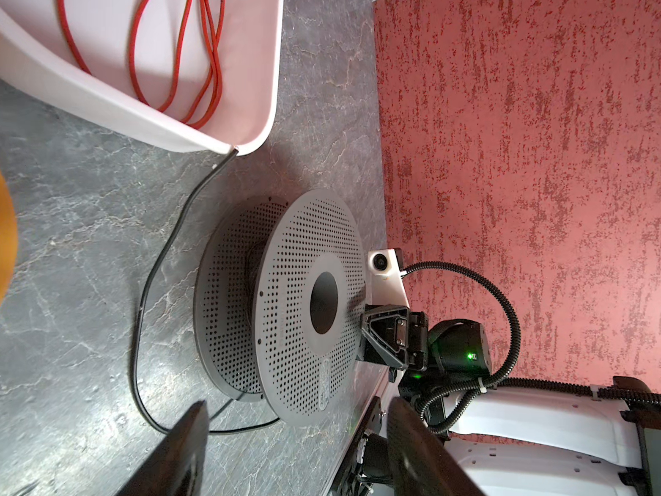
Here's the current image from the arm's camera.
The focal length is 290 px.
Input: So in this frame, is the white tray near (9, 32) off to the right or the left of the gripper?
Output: Left
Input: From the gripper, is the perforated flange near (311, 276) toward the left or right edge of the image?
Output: Right
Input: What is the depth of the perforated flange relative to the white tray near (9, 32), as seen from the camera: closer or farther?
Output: Farther
